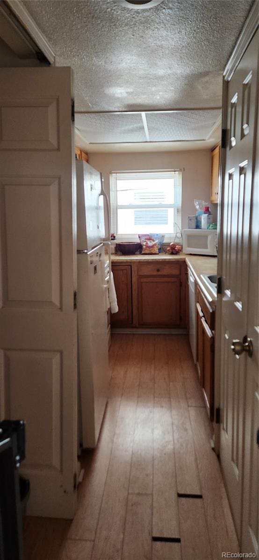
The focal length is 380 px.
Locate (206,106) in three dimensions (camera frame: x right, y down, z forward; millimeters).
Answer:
(552, -1250, 2750)

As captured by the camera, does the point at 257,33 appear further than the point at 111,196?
No

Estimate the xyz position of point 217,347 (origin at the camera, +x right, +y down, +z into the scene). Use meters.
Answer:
(0.50, 0.39, 2.17)

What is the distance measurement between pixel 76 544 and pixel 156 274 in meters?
3.05

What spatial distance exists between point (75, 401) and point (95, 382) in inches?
23.0

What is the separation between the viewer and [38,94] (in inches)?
64.6

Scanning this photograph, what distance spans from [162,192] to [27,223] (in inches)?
138

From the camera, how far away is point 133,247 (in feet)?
15.7

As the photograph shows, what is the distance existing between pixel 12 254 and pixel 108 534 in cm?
133

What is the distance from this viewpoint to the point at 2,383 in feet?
5.87

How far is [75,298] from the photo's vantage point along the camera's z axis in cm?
177

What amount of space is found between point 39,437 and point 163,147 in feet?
12.2

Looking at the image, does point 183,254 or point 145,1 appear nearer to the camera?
point 145,1

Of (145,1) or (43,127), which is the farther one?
(43,127)

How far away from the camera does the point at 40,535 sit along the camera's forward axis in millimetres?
1707

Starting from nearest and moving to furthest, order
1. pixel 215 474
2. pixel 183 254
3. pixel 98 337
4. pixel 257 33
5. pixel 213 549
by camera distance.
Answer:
1. pixel 257 33
2. pixel 213 549
3. pixel 215 474
4. pixel 98 337
5. pixel 183 254

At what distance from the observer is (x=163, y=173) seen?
493cm

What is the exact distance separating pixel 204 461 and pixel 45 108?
6.68 ft

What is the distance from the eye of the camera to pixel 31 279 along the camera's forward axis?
5.69 ft

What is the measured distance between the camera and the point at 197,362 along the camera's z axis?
10.6 ft

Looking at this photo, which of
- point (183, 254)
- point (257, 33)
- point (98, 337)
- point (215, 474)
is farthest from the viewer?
point (183, 254)

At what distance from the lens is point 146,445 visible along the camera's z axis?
2385mm

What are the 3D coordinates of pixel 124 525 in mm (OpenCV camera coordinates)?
(-23, 1137, 1772)
